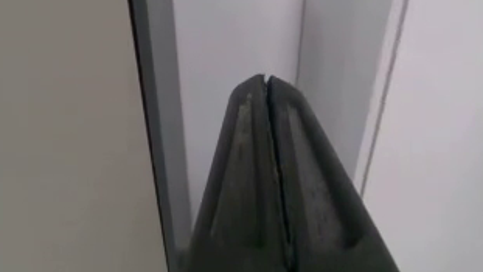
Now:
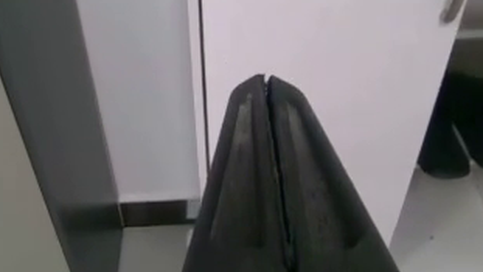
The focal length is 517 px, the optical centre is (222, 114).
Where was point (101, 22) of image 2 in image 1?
[202, 76]
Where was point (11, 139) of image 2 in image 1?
[150, 225]
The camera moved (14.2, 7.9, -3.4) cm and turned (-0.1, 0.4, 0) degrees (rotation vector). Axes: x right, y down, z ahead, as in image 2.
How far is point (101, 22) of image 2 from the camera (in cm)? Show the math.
In image 1: (202, 76)
Lens distortion: small
Corrected for the turn = (202, 76) rotated by (0.1, -0.4, 0) degrees = (198, 75)
Disparity in x = 198 - 101 = 97 px
Pixels from centre = 198 - 222 = -24 px
Depth = (focal length * move right - pixels from centre * move ahead) / disparity = (517 * 14.2 - (-24) * (-3.4)) / 97 = (7341.4 - 81.6) / 97 = 7259.8 / 97 = 74.8 cm
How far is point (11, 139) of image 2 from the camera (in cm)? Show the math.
In image 1: (150, 225)
Lens distortion: small
Corrected for the turn = (150, 225) rotated by (0.1, -0.4, 0) degrees = (146, 224)
Disparity in x = 146 - 11 = 135 px
Pixels from centre = 146 - 222 = -76 px
Depth = (focal length * move right - pixels from centre * move ahead) / disparity = (517 * 14.2 - (-76) * (-3.4)) / 135 = (7341.4 - 258.4) / 135 = 7083 / 135 = 52.5 cm
